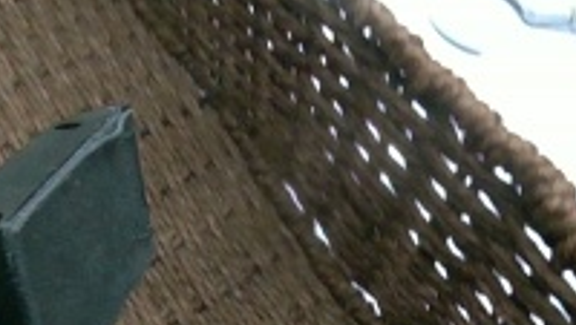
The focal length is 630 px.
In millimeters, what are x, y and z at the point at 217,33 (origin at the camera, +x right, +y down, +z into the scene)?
(-26, -49, 244)

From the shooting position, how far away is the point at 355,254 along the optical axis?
222 mm

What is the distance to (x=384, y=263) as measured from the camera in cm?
20.5

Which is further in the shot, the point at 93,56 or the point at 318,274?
the point at 93,56

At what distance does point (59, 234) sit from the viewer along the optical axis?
0.265 ft

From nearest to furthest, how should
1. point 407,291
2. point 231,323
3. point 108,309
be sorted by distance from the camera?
1. point 108,309
2. point 407,291
3. point 231,323

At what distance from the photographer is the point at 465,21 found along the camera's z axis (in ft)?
1.109

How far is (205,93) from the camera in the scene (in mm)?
282

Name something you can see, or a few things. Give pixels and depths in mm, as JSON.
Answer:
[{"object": "basket wall", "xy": [421, 188], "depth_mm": 169}]

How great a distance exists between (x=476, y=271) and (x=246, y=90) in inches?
4.65

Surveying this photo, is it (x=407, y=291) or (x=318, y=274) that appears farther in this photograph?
(x=318, y=274)

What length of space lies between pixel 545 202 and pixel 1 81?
0.233 metres

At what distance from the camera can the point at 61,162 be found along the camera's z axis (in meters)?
0.085

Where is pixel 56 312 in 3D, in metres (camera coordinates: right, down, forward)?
(-0.029, 0.019, 0.079)

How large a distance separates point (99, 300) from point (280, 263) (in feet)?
0.501

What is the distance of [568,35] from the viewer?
0.343 meters

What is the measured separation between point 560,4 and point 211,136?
8.80 inches

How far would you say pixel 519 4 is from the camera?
0.351m
